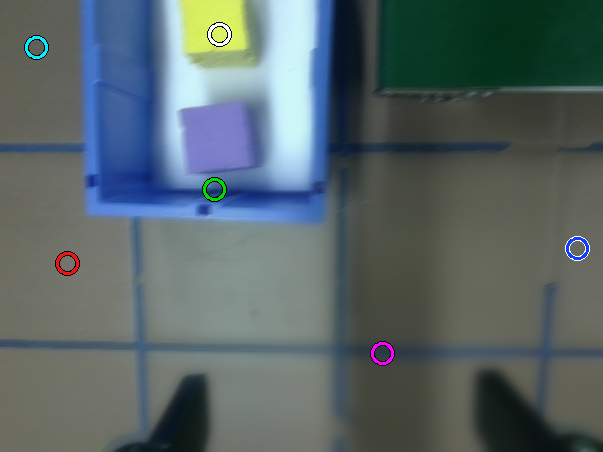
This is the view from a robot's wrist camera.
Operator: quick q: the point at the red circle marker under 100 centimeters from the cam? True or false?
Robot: true
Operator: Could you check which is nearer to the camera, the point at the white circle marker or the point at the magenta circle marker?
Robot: point at the white circle marker
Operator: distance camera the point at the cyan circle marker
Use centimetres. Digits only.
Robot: 48.2
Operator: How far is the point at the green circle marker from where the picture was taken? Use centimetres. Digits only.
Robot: 46.8
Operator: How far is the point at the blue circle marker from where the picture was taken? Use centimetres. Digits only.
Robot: 48.0
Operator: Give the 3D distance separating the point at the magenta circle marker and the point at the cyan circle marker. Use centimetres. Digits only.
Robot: 52.2
